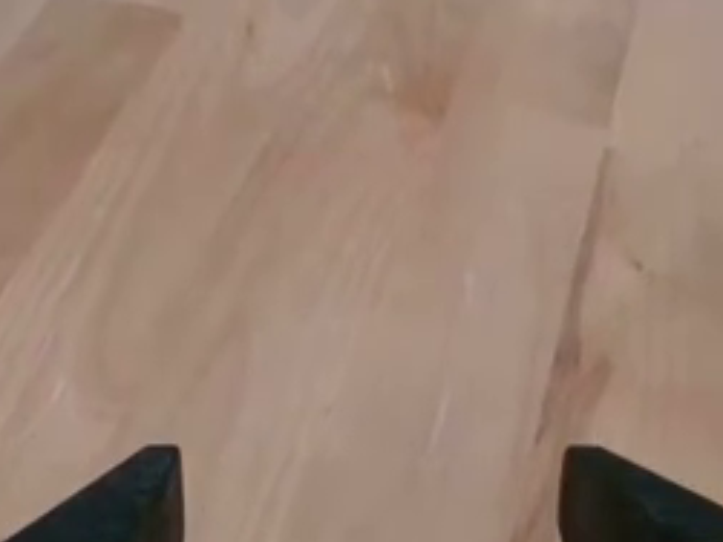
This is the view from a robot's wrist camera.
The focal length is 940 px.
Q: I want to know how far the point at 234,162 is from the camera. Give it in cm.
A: about 26.9 cm
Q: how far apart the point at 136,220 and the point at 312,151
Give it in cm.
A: about 5.5 cm
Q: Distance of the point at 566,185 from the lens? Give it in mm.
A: about 268 mm
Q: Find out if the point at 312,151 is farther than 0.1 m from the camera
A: yes
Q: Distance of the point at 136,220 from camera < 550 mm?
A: yes
